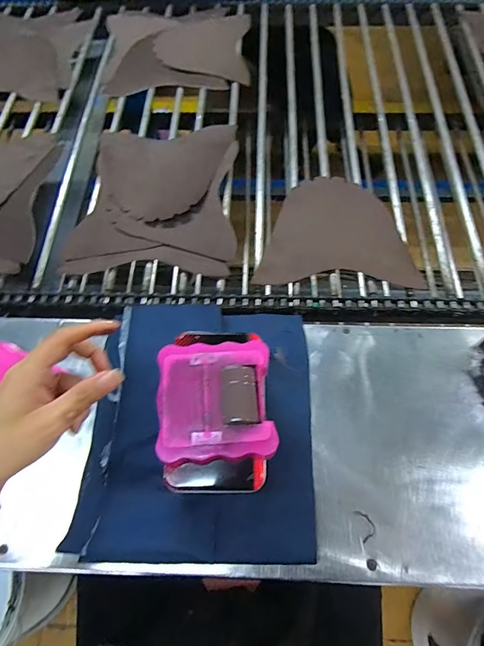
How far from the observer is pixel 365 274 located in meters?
0.567

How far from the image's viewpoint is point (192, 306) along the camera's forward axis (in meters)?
0.526

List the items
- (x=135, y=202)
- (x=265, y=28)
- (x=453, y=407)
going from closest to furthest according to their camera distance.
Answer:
(x=453, y=407) → (x=135, y=202) → (x=265, y=28)

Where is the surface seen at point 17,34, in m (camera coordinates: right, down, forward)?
(-0.509, -0.654, 0.841)

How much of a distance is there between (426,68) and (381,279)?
53.9 centimetres

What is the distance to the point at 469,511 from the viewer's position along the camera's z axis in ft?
1.386

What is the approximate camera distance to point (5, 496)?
61.0 centimetres

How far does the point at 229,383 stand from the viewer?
0.348m

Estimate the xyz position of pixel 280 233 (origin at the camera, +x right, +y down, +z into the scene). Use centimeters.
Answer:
(6.2, -14.3, 59.3)

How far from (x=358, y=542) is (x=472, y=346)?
0.291 metres

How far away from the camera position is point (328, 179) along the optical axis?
2.092ft

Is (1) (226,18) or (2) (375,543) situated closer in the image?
(2) (375,543)

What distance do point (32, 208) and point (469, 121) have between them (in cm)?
81.2

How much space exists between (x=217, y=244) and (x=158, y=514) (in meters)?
0.383

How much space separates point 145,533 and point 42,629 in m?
0.902

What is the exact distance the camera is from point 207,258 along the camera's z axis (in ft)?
1.923

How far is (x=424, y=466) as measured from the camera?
17.30 inches

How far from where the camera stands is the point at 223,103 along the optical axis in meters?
0.745

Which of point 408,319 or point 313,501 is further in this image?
point 408,319

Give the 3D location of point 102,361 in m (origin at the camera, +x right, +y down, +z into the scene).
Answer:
(-0.119, 0.033, 0.321)

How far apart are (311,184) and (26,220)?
49.0 cm

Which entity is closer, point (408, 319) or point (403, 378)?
point (403, 378)

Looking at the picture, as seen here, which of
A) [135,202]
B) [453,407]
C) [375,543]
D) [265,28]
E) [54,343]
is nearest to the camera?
[54,343]
